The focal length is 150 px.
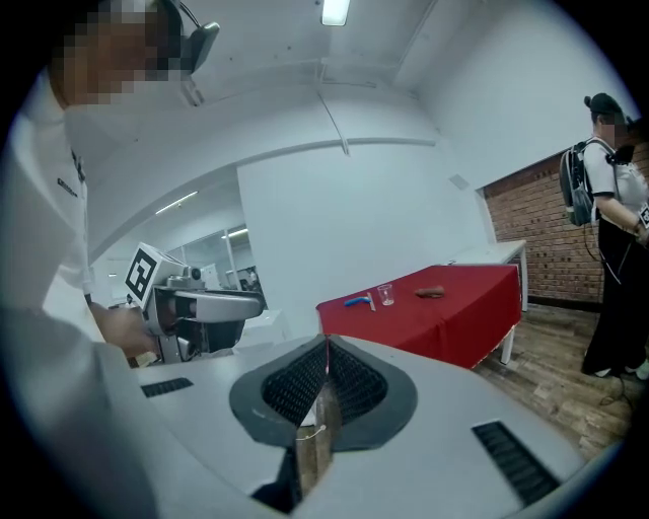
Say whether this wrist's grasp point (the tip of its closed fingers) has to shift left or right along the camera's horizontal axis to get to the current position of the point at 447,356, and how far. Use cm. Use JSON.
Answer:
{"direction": "right", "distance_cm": 48.1}

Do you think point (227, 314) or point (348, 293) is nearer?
point (227, 314)

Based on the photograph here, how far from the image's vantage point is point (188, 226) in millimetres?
2767

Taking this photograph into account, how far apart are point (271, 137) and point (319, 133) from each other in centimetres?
47.9

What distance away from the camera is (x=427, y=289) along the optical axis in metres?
0.745

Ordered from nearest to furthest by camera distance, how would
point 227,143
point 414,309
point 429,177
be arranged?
point 414,309 → point 227,143 → point 429,177

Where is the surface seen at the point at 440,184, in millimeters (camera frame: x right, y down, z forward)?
(1295, -893, 1442)

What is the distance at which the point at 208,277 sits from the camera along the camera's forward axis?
2924 mm

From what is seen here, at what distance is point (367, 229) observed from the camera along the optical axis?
4.291 ft

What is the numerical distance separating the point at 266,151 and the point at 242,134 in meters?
0.394

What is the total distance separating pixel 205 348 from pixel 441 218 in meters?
1.970

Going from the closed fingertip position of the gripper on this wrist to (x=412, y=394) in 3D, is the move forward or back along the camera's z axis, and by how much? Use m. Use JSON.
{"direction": "back", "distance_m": 0.061}

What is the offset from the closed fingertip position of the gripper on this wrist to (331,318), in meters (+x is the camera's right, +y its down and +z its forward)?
(0.018, 0.283, 0.759)

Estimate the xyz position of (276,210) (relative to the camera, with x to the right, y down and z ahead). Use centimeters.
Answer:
(-45.0, -43.6, 122.7)

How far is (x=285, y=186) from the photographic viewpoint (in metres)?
1.243

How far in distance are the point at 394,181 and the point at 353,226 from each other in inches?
26.51

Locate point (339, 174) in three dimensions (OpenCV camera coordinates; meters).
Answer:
(0.092, -0.802, 1.301)

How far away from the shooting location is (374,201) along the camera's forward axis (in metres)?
1.328

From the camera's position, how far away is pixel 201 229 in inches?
111.71

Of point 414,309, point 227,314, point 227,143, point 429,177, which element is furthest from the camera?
point 429,177

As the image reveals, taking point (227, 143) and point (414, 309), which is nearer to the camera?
point (414, 309)

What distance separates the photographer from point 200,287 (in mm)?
204

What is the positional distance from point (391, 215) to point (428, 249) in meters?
0.515

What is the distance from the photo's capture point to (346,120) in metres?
1.282

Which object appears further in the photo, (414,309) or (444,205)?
(444,205)

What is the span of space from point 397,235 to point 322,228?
684 mm

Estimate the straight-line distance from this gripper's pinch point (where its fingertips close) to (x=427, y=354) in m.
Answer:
0.584
